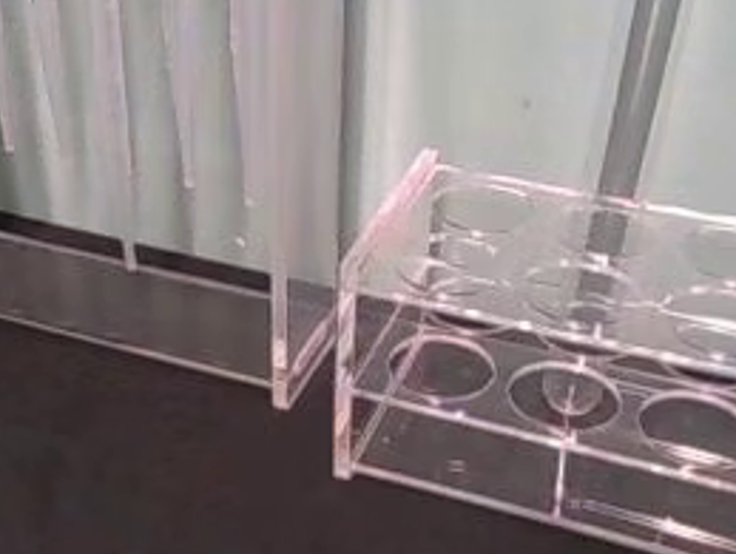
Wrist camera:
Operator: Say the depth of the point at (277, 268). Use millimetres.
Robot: The camera is 354 mm from the point at (277, 268).
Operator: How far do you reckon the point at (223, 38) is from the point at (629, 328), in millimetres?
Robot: That's roughly 160 mm.
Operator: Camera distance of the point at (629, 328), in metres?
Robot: The point at (629, 328) sits about 0.351 m away.
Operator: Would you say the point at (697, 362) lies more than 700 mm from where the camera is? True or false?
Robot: False.
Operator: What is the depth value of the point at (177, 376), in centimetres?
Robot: 36.6 cm.
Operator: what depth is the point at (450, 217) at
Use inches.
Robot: 14.5 in, roughly.
